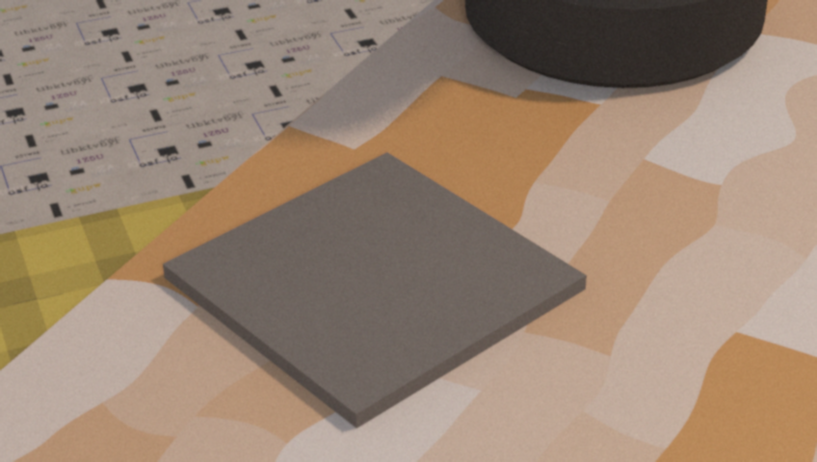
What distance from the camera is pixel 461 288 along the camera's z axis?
0.44 m

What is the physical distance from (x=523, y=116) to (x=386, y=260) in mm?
91

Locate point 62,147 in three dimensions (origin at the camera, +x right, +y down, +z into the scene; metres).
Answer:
(-0.423, -0.102, 2.019)

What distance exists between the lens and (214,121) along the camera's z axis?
2.06m

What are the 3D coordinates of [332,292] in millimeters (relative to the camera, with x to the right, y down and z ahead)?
(-20, 16, 442)

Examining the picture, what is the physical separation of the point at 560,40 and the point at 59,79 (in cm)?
170.6

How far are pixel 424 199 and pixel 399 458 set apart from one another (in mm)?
101

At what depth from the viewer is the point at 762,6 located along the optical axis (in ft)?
1.79

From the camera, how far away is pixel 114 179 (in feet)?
6.44

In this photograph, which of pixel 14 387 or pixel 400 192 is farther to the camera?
pixel 400 192

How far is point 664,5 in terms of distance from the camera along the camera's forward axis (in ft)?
1.69

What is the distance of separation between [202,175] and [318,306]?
1.55 m

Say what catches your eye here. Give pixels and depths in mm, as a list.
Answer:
- tile (373,285): 444 mm

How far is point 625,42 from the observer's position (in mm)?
520

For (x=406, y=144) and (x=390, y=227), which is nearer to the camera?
(x=390, y=227)

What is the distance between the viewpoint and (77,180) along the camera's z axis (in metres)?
1.96

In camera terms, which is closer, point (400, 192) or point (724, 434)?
point (724, 434)

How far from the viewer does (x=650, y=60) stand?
0.52 metres
